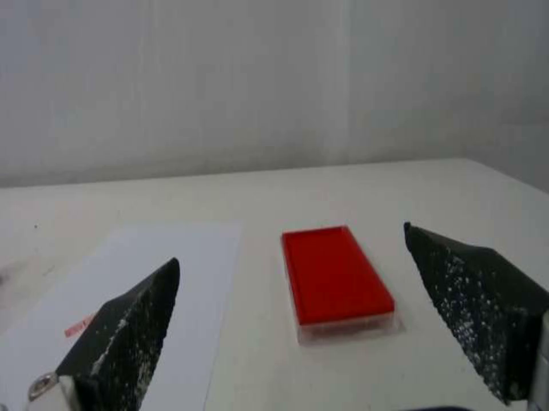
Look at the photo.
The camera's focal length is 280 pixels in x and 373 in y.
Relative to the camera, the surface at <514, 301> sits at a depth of 0.072 meters.
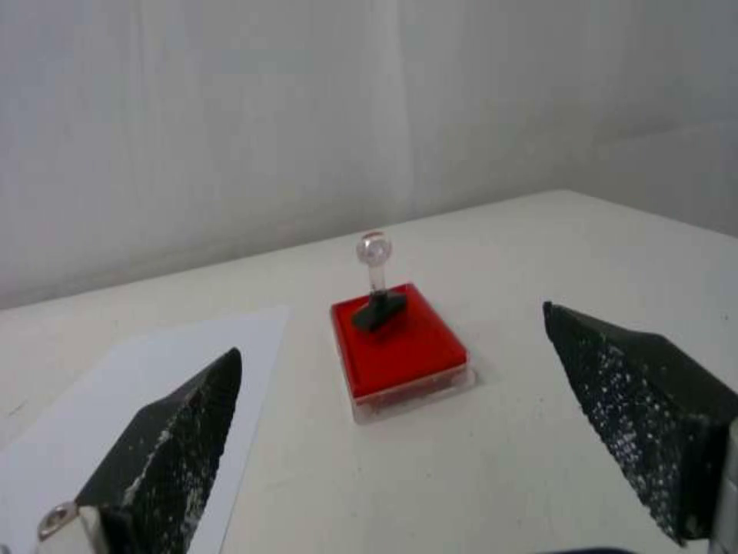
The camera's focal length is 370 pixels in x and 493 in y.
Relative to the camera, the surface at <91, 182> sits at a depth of 0.607 meters.
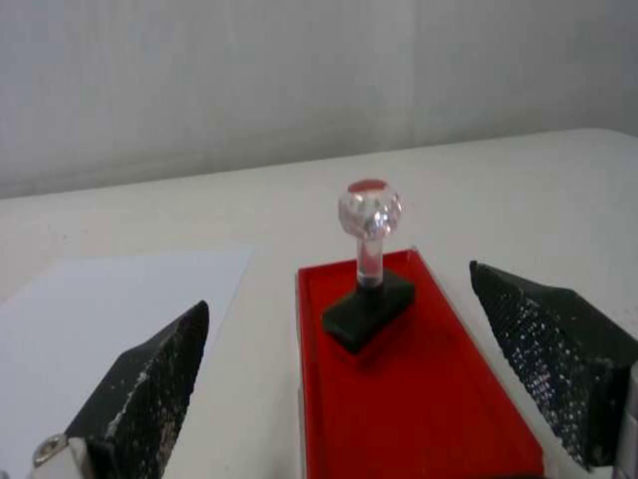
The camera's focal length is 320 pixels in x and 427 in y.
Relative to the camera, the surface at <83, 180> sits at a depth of 0.538 meters.
